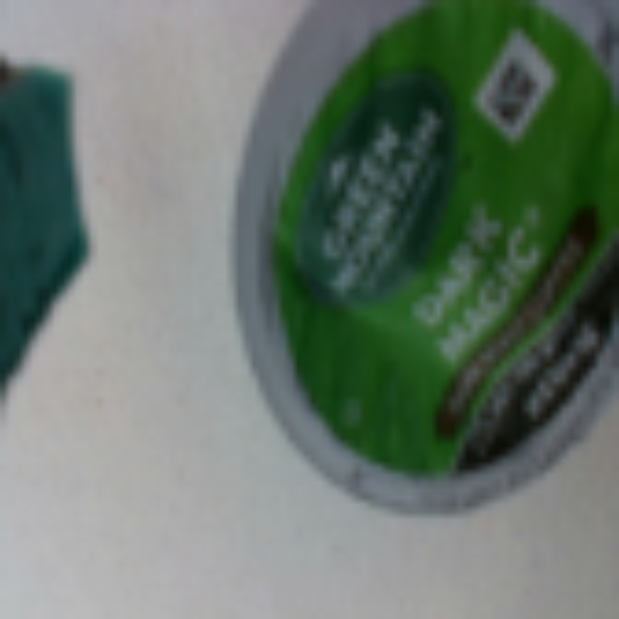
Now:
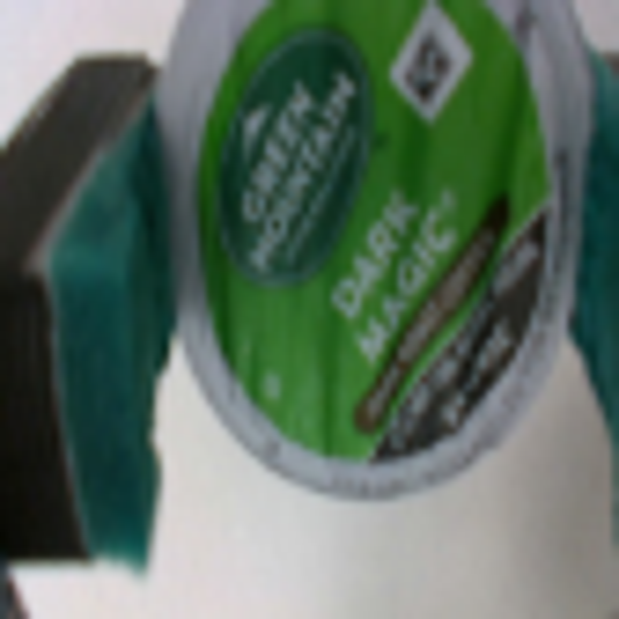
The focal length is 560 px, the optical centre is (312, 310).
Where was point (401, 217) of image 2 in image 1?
moved
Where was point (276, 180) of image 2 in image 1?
moved
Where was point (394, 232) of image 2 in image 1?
moved
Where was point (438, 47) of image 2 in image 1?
moved
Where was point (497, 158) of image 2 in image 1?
moved
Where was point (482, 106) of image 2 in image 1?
moved
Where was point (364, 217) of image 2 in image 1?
moved
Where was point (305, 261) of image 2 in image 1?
moved
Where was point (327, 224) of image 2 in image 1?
moved
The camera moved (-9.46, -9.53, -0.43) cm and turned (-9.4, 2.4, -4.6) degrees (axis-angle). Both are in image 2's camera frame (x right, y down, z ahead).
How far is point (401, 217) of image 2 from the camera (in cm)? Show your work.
Same point in image 1: it moved, so can't triangulate
Estimated depth: about 10.1 cm
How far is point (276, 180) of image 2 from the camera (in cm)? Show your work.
Same point in image 1: it moved, so can't triangulate
Estimated depth: about 10.8 cm
